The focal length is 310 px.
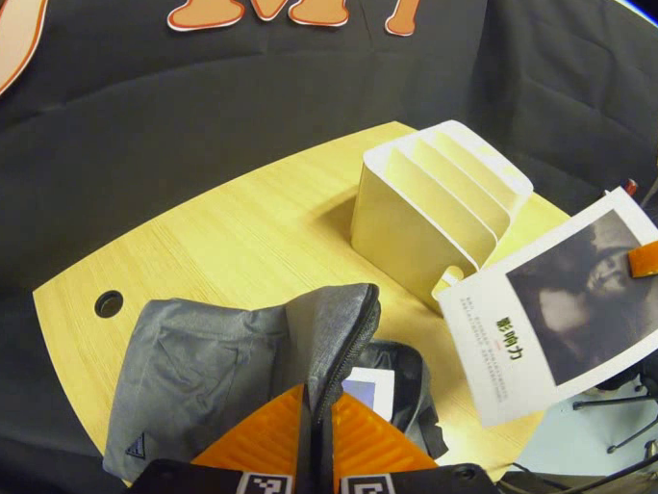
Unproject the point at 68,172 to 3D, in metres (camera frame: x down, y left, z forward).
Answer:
(-0.142, 0.395, 0.337)

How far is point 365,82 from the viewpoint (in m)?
0.712

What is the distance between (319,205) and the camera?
0.629 m

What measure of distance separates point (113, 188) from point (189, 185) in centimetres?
16.8

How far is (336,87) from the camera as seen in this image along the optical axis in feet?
2.150

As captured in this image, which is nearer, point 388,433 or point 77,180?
point 388,433

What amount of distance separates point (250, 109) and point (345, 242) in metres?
0.353

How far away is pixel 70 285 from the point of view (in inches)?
16.29

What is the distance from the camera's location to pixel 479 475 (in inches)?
2.16

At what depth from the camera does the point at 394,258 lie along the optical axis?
19.15 inches

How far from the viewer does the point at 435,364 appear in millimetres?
409

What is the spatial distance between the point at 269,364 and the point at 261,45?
1.947 ft

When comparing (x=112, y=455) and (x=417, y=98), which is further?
(x=417, y=98)

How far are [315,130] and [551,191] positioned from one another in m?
1.141

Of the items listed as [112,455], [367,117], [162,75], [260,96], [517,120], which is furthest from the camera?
[517,120]

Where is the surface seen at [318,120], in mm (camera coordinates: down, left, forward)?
(-362, 21, 720)

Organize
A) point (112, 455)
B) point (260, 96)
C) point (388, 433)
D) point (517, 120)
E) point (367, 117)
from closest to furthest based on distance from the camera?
point (388, 433), point (112, 455), point (260, 96), point (367, 117), point (517, 120)

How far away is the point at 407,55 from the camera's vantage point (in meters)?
0.731

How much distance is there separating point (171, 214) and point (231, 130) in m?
0.226

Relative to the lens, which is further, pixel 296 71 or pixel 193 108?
pixel 296 71

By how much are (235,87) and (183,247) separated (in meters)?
0.347

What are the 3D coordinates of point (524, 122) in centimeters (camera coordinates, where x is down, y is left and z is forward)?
(-60.9, -82.5, 100.8)

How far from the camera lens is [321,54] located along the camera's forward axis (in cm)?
53.2
